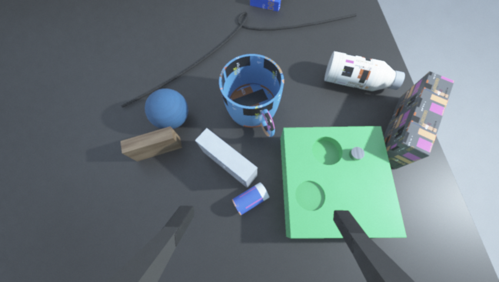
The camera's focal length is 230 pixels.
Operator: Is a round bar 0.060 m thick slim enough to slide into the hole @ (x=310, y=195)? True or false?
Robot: False.
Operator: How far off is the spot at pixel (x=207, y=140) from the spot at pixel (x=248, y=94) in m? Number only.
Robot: 0.132
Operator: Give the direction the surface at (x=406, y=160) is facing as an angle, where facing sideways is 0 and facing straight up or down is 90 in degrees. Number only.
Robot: 0
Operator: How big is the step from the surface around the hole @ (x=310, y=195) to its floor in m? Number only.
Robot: 0.004
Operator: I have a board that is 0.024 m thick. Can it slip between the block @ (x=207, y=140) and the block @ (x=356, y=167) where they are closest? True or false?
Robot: True.
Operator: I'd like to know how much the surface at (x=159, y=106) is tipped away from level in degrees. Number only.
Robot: 20
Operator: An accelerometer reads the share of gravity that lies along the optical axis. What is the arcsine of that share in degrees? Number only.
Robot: 70
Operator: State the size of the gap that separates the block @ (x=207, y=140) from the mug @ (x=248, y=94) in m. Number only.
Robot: 0.046
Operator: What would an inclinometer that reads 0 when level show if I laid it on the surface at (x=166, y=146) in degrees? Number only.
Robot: 90
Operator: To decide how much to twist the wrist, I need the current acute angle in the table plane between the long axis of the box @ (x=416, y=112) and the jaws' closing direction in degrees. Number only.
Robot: 61
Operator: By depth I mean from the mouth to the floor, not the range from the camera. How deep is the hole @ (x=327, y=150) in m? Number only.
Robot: 0.015
